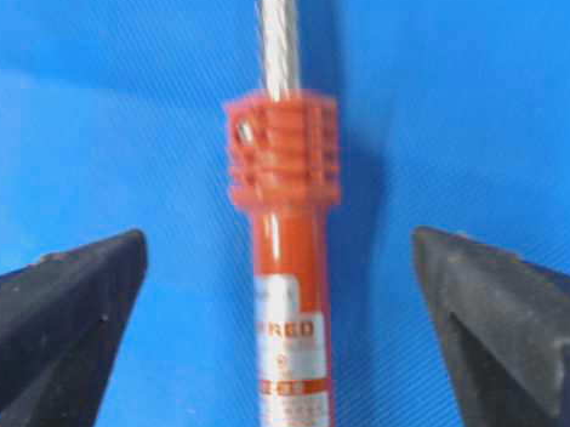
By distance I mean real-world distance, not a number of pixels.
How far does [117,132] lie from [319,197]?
5.6 cm

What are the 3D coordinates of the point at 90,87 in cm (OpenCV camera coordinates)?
(-4.4, -2.9, 18.0)

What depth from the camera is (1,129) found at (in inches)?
7.21

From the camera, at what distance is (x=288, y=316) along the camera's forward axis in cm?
14.6

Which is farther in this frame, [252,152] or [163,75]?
[163,75]

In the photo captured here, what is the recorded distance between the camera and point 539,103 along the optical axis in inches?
6.44

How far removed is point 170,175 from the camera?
0.576ft

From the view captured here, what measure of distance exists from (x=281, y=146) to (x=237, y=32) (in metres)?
0.041

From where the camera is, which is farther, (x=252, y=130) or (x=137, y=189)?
(x=137, y=189)

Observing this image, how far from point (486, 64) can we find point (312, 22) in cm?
3.9

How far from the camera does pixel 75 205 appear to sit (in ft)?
0.586

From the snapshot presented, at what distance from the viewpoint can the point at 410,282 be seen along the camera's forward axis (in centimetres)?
16.5

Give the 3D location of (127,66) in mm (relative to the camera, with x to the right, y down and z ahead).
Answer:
(-36, -33, 179)

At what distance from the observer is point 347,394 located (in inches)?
6.55

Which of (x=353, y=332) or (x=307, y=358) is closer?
(x=307, y=358)

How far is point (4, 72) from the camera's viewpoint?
184mm

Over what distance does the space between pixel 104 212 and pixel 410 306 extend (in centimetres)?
7.1

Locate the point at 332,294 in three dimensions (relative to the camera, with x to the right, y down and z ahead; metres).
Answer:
(0.010, 0.017, 0.168)

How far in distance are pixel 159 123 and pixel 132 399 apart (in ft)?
0.202

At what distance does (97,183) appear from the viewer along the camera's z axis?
0.585 feet
